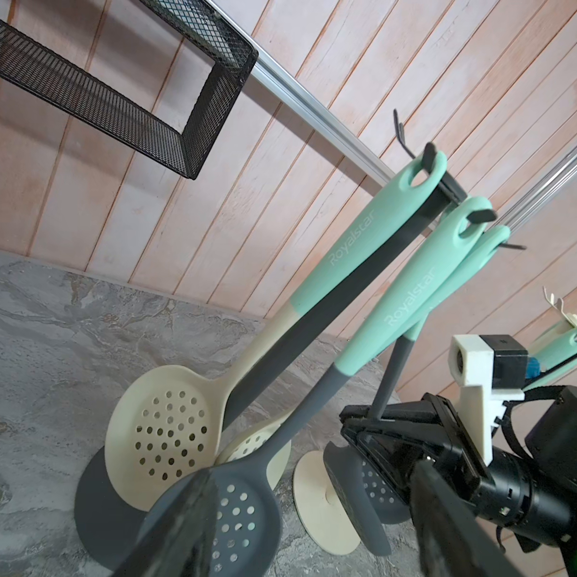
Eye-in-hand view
Operator: How far must the end effector travel sideways and vertically to aim directly at the teal handle at (446, 247)?
Robot: In the plane normal to the approach direction, the tool must move to align with the teal handle at (446, 247) by 2.5 inches to the right and 1.5 inches up.
Operator: How deep is the mint-green handle at (398, 199) relative to the fingertips, in the gripper's pointing direction?
Robot: The remaining forward travel before the fingers are even with the mint-green handle at (398, 199) is 3.9 inches.
Operator: How far forward along the gripper's pointing direction does the teal handle at (446, 247) sit relative to the gripper's fingertips?
Robot: Moving straight along its axis, the tool tip reaches the level of the teal handle at (446, 247) after 3.3 inches.
Operator: left or right for the mint-green handle at (398, 199)
Robot: Measured against the claw, the mint-green handle at (398, 199) lies right.
Operator: Up or down from the gripper's aim in the wrist cam: how far to the mint-green handle at (398, 199)?
Robot: In the wrist camera image, the vertical offset of the mint-green handle at (398, 199) from the gripper's pointing line is 2.2 inches up.
